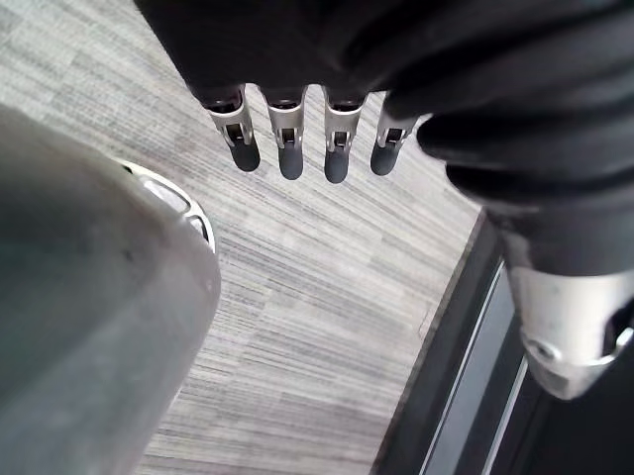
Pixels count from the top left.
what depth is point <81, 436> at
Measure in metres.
0.115 m
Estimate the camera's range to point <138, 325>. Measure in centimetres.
15.0 cm
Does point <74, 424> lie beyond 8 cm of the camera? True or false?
True
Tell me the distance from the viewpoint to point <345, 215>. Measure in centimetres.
66.8 cm
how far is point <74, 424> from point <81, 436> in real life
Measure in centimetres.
0.8 cm
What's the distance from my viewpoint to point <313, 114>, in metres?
0.610 m
